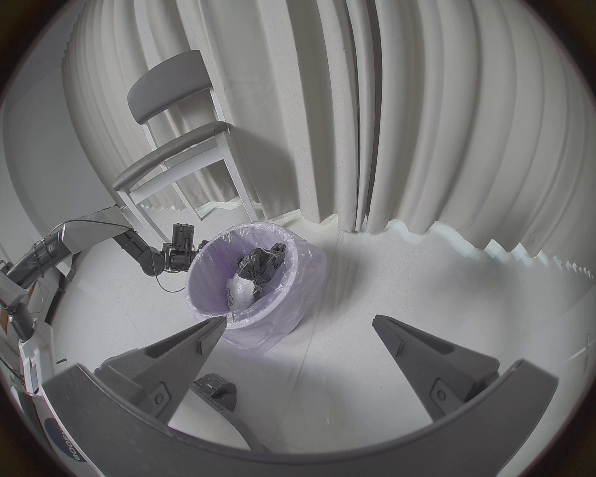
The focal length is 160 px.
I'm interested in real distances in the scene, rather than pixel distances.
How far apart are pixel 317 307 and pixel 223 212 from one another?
2.379 ft

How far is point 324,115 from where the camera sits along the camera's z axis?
378 mm

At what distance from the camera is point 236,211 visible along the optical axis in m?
0.842

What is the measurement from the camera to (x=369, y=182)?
43.6 centimetres

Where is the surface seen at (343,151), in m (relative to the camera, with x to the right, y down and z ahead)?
(0.118, -0.225, 0.374)

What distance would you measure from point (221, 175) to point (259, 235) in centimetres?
63.1

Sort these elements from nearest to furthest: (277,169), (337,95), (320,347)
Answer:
1. (337,95)
2. (320,347)
3. (277,169)

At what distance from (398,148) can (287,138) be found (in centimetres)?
34.6

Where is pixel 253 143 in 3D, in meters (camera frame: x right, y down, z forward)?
(-0.148, -0.315, 0.473)

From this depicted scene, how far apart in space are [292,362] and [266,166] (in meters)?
0.614

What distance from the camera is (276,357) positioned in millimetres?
357

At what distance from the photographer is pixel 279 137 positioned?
19.07 inches

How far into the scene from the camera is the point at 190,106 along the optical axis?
0.497 m

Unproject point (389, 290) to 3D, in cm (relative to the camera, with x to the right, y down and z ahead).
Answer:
(27.2, 15.4, 42.7)

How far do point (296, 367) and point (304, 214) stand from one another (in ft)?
1.721

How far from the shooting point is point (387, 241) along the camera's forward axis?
0.545 m

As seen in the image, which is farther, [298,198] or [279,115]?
[298,198]

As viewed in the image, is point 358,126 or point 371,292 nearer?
point 358,126

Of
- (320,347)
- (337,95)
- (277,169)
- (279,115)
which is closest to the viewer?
(337,95)

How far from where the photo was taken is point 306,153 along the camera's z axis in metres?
0.443

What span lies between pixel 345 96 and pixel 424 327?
1.986 feet

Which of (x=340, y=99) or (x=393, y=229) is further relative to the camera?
(x=393, y=229)

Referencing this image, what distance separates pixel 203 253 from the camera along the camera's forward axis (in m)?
0.324
